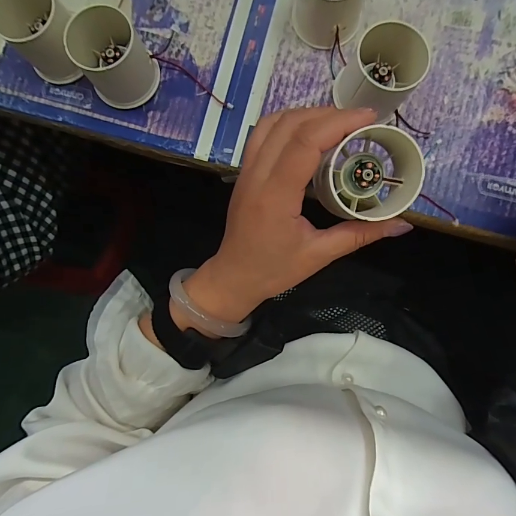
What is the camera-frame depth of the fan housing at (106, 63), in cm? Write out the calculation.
Opposite edges: (79, 11), (146, 102)
Actual size parallel to the image plane ≈ 8.9 cm
Size in pixels = √((146 − 79)² + (102 − 11)²) = 113 px
Focal length ≈ 340 px
Depth = focal length × actual size / size in pixels = 340 × 8.9 / 113 = 26.8 cm
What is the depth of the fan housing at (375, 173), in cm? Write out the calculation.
Opposite edges: (312, 177), (424, 177)
Actual size parallel to the image plane ≈ 6.6 cm
Size in pixels = 424 − 312 = 112 px
Depth = focal length × actual size / size in pixels = 340 × 6.6 / 112 = 20.0 cm
